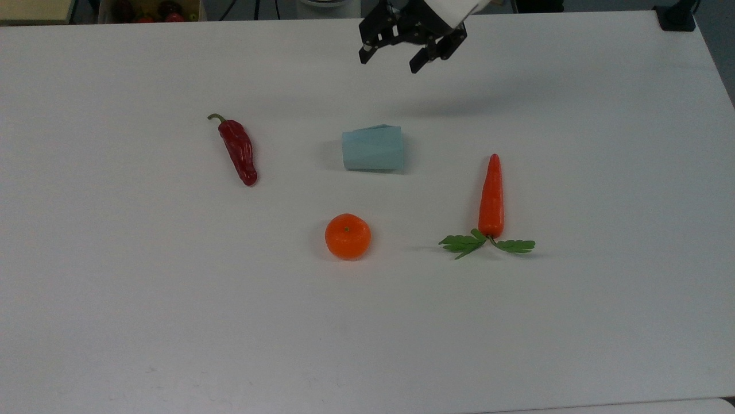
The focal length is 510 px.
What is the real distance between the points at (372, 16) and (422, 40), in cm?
8.4
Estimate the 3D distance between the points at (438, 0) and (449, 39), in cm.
16.9
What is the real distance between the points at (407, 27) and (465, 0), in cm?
12.0
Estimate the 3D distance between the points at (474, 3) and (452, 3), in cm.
3.0
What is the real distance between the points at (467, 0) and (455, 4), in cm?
1.8
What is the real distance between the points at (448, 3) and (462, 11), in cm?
1.8
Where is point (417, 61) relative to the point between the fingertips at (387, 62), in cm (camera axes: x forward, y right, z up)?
0.9, 4.5, 0.5
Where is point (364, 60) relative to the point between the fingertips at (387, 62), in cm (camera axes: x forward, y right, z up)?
-3.5, -3.5, -0.6
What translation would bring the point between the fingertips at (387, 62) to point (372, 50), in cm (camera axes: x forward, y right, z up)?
-5.2, -2.3, 0.3
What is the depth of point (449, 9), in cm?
57.7
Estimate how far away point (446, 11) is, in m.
0.579
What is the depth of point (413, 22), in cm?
68.2
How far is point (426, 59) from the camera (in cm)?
76.9
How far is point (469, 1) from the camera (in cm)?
58.5
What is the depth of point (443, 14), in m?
0.585
